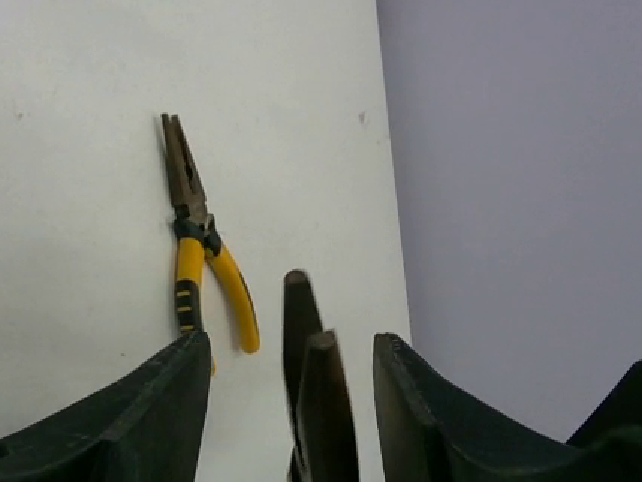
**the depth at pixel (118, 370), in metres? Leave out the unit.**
0.294

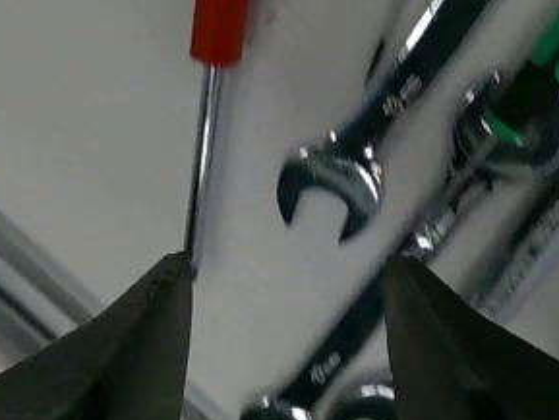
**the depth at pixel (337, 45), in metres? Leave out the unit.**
0.195

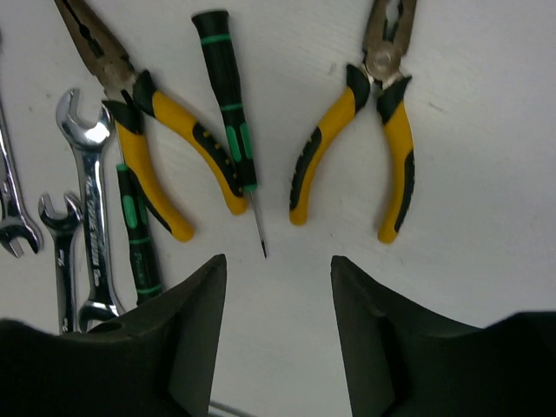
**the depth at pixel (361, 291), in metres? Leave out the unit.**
0.099

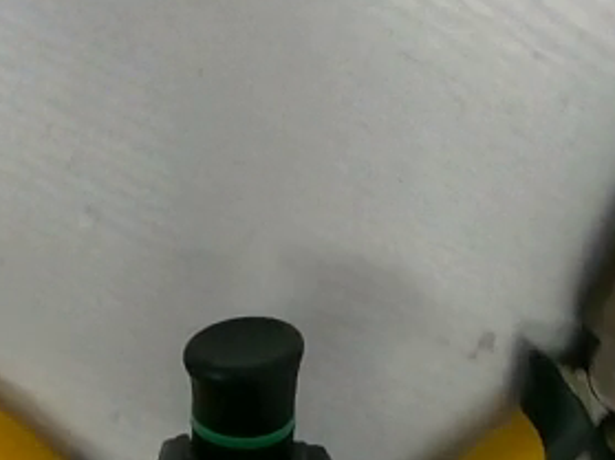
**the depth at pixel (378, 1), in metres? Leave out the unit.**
0.144

